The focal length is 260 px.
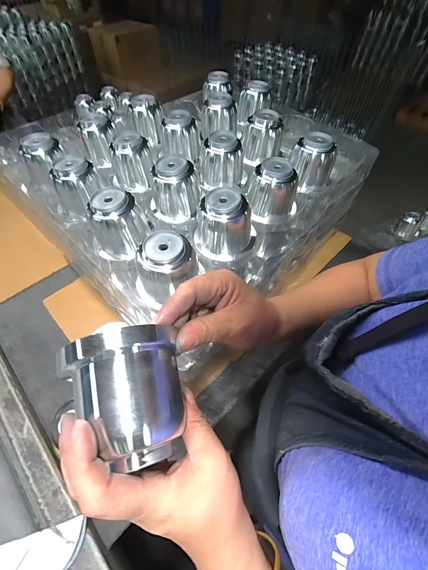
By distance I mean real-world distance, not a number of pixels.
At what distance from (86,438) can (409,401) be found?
20.0 cm

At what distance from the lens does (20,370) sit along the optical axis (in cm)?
50.7

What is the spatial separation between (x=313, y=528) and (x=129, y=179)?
1.581 feet

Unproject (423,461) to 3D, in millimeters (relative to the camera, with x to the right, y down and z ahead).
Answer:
(116, 97, 143)

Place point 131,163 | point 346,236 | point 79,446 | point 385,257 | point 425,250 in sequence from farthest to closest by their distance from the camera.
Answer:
point 346,236 > point 131,163 > point 385,257 > point 425,250 > point 79,446

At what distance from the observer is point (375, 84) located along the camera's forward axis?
72.55 inches

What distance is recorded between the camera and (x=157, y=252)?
0.931 feet

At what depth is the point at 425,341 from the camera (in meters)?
0.176

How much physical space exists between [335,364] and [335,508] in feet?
0.316

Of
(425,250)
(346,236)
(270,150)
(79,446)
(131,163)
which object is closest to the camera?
(79,446)

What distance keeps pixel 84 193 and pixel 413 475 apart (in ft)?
1.541

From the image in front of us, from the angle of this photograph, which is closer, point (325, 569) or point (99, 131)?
point (325, 569)

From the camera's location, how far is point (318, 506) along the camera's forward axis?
0.528 feet

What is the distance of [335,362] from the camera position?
216mm

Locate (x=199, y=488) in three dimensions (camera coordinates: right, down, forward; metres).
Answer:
(-0.009, 0.129, 0.163)

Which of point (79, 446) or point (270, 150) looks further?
point (270, 150)

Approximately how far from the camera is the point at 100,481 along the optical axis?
0.453ft

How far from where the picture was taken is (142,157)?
0.434m

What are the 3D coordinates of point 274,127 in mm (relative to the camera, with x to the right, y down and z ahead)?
(109, -283, 463)

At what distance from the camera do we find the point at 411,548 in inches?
4.83

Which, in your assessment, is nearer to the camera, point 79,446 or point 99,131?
point 79,446

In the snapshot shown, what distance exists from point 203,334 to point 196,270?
5.28 inches

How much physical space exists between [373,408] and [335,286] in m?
0.160
